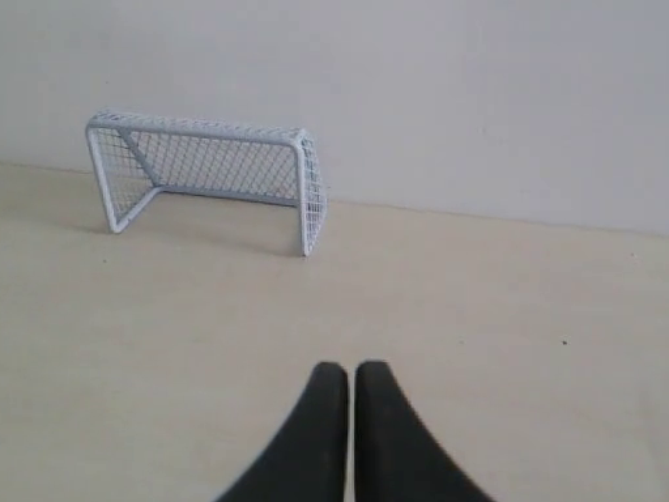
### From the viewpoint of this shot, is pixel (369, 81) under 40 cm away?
no

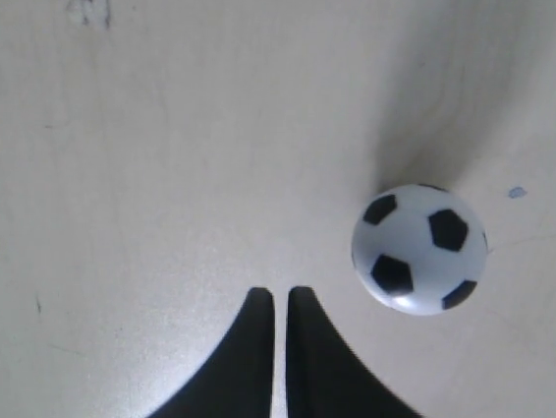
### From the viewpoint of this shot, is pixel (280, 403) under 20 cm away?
yes

